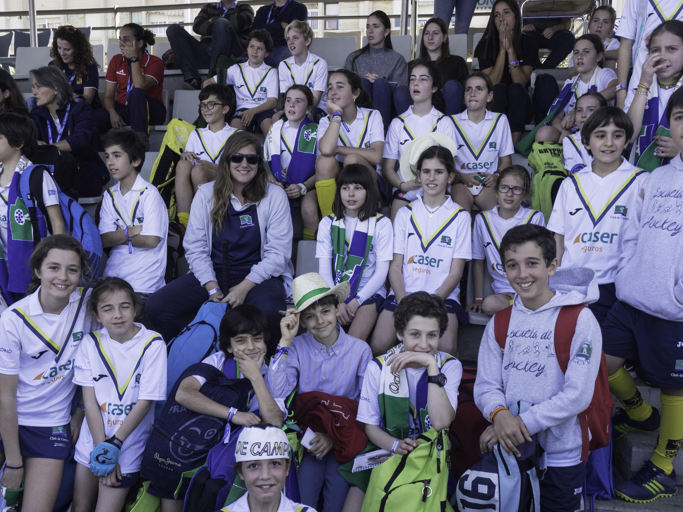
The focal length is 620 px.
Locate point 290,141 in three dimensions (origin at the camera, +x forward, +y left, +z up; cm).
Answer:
(424, 35, 78)

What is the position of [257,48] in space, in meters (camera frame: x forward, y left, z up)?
(5.13, 0.70, 1.72)

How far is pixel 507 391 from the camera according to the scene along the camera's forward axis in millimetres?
2349

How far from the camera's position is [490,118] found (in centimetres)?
426

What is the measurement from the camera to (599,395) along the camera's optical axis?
7.40 ft

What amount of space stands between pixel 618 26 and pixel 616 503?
3.27 meters

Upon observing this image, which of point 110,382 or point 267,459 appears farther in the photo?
point 110,382

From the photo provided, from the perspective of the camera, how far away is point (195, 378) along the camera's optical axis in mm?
2577

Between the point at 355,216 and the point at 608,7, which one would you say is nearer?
the point at 355,216

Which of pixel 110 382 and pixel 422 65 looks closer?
pixel 110 382

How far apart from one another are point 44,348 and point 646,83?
3.24 metres

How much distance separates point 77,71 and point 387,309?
3.64 meters

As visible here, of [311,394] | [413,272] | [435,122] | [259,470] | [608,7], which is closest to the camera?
[259,470]

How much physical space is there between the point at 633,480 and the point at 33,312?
8.64 ft

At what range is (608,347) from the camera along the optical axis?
8.57 feet

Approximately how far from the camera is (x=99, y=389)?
2.60 metres

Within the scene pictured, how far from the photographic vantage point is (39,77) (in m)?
4.41

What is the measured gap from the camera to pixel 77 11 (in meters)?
8.76

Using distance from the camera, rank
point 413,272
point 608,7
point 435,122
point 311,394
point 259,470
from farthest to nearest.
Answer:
point 608,7, point 435,122, point 413,272, point 311,394, point 259,470

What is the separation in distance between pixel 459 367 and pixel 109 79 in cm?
432

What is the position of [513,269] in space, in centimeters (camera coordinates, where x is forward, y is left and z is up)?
(232, -64, -5)

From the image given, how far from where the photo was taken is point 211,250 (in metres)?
3.57

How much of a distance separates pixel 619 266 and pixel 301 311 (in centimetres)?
145
